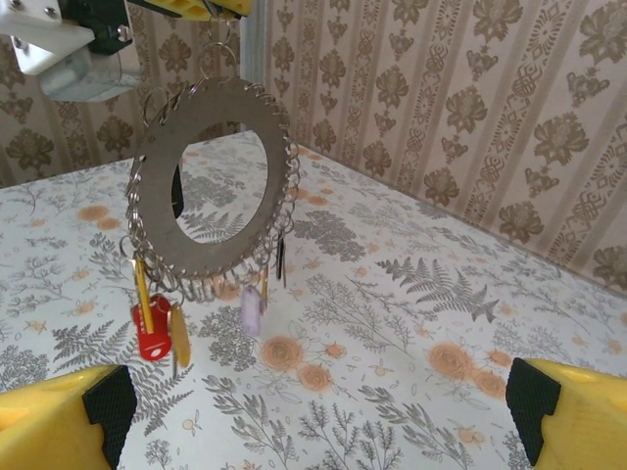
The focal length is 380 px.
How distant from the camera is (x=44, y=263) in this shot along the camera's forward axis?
447mm

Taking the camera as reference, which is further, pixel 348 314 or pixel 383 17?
pixel 383 17

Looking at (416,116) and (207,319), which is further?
(416,116)

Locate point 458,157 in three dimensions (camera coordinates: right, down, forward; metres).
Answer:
(0.237, -0.129, 0.632)

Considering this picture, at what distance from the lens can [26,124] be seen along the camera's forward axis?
2.051 ft

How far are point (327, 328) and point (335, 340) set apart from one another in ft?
0.06

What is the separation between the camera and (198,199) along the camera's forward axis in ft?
1.97

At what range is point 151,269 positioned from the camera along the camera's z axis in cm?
22.9

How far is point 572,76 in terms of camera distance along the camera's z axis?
1.607ft

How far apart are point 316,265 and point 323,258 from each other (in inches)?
0.78

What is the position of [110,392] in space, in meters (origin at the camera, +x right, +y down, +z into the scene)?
(-0.046, 0.035, 0.084)

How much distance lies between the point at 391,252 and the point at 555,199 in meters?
0.26

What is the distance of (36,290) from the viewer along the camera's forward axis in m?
0.41

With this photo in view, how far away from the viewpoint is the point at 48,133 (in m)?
0.65

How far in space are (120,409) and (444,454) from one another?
30.3 centimetres

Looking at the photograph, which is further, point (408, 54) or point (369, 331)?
point (408, 54)

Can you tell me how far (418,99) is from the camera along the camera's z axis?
0.65 metres

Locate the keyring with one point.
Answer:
(211,186)
